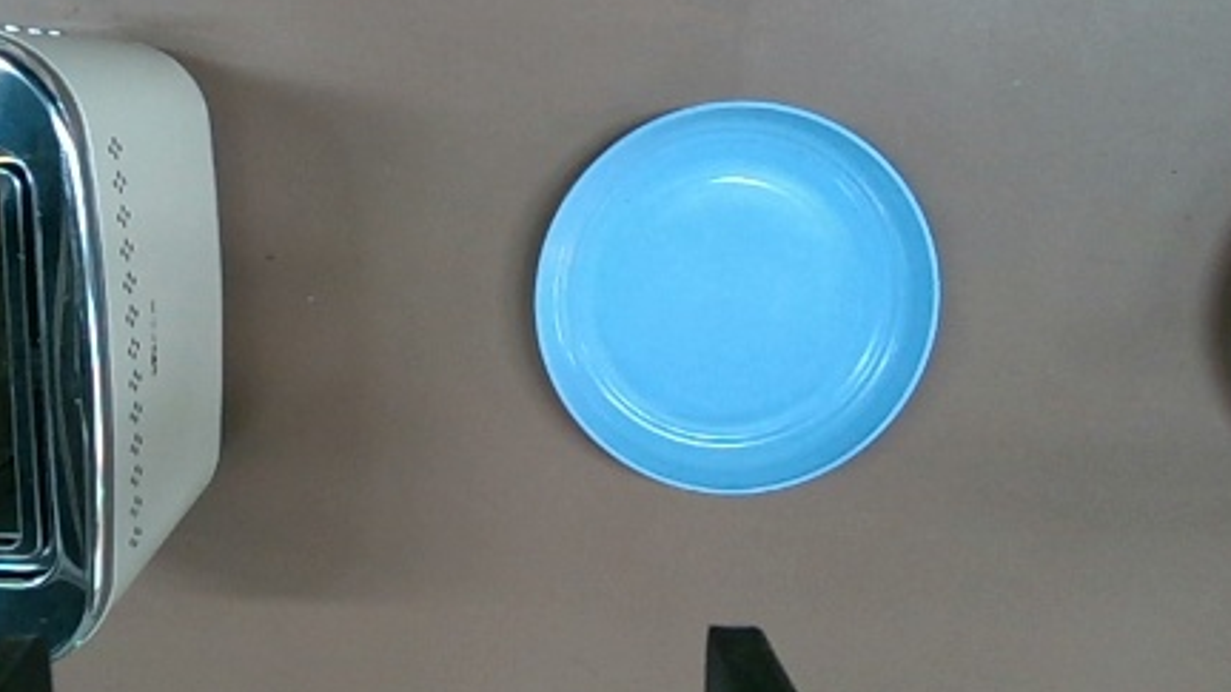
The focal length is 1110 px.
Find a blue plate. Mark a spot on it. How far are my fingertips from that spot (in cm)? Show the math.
Where the fingertips would meet: pixel (387, 657), depth ≈ 16.4 cm
Blue plate: pixel (733, 297), depth ≈ 56.0 cm
Ahead = object depth - fingertip depth = 56.0 - 16.4 = 39.6 cm
Right of the fingertips ≈ 15.1 cm
Down from the fingertips ≈ -3.3 cm
Distance = √(ahead² + right² + down²) = √(39.6² + 15.1² + (-3.3)²) = 42.5 cm
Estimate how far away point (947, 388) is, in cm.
56.8
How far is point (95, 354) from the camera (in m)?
0.406
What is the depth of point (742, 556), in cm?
58.6
